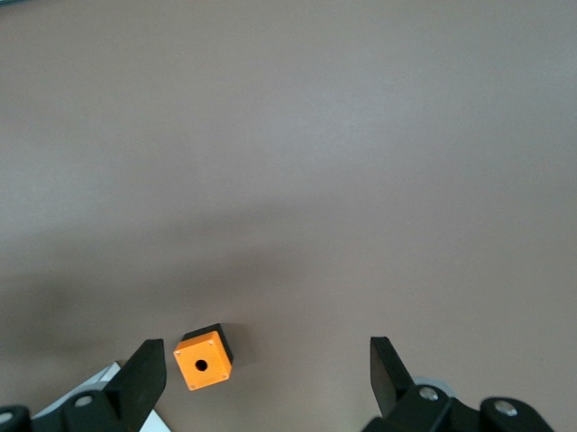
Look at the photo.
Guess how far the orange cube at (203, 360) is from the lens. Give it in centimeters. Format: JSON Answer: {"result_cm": 59.6}
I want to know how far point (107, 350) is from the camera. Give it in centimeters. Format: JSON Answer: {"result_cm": 64.1}
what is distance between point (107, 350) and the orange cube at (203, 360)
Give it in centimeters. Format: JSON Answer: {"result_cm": 19.5}
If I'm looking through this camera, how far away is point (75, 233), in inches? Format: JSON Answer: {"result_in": 24.0}
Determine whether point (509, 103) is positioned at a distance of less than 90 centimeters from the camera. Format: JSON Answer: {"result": true}
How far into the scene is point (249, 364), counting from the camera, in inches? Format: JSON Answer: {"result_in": 25.5}
